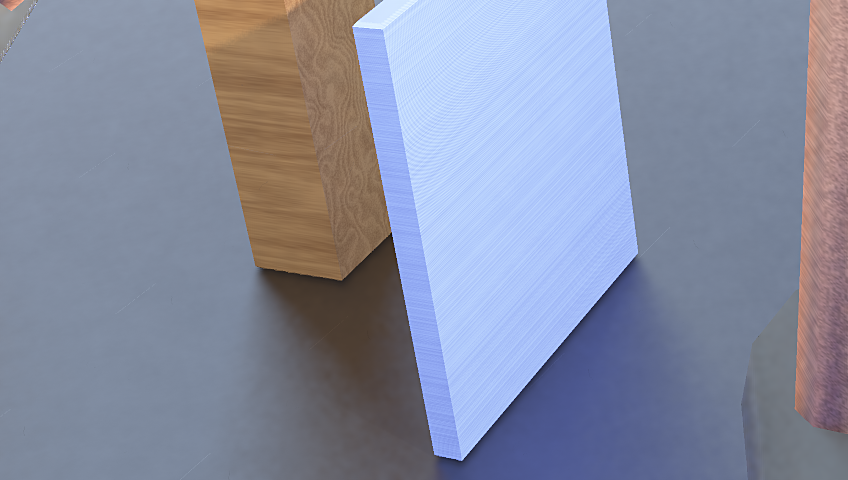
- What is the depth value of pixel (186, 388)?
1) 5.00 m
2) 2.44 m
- 2
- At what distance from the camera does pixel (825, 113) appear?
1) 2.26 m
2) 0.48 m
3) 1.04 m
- 2
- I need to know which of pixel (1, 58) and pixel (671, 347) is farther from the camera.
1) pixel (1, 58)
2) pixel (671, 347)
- 2
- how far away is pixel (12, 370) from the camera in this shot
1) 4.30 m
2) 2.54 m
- 2
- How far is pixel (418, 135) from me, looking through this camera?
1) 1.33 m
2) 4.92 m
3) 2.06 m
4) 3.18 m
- 3
